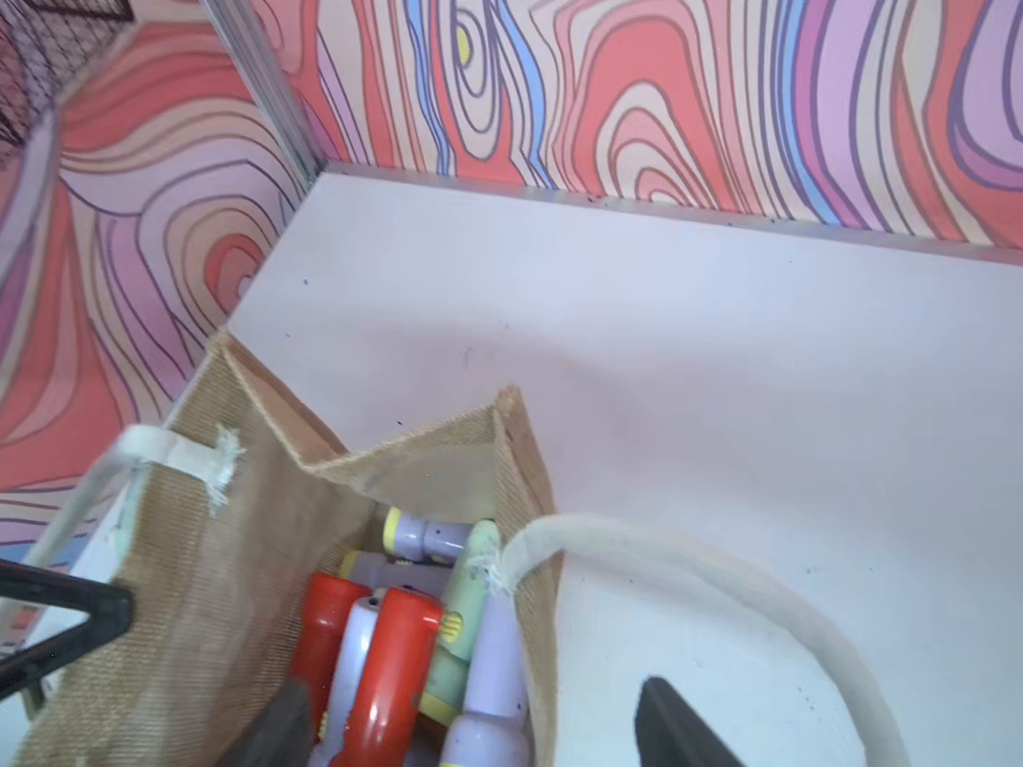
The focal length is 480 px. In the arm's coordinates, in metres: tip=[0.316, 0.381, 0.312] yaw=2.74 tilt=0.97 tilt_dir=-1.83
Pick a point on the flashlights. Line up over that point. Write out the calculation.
Flashlights: pixel (378, 711)
Spot straight below the gripper: (530, 709)
Offset right in the picture ≈ -0.094 m
Offset up in the picture ≈ -0.002 m
Picture right, in the arm's axes = (cos(yaw), sin(yaw)) = (cos(2.74), sin(2.74)) = (-0.920, 0.391)
Picture up, in the arm's axes = (-sin(yaw), cos(yaw)) = (-0.391, -0.920)
Move = offset right × picture right + offset up × picture up = -0.094 × (-0.920, 0.391) + (-0.002) × (-0.391, -0.920) = (0.087, -0.035) m
Target = tip + move = (0.316, 0.381) + (0.087, -0.035) = (0.403, 0.346) m
Distance to move = √(0.087² + (-0.035)²) = 0.094 m
Lined up to begin with (within 0.02 m)? 0.094 ≥ 0.02, so no
